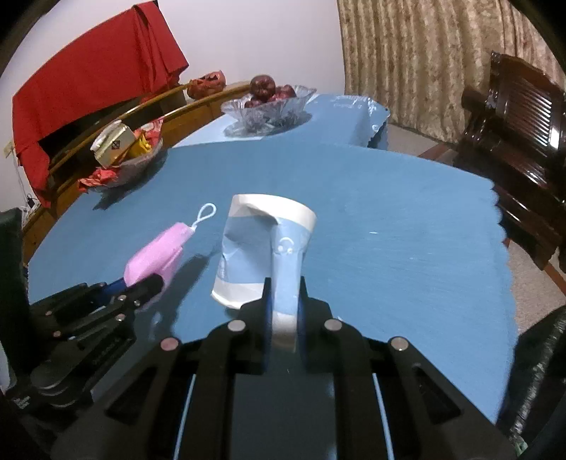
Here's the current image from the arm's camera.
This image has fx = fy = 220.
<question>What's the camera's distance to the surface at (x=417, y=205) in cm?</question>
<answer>~25cm.</answer>
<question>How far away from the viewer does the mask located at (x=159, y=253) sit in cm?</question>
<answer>~17cm.</answer>
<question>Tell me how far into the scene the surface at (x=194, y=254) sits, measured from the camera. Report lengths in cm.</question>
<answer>~26cm.</answer>
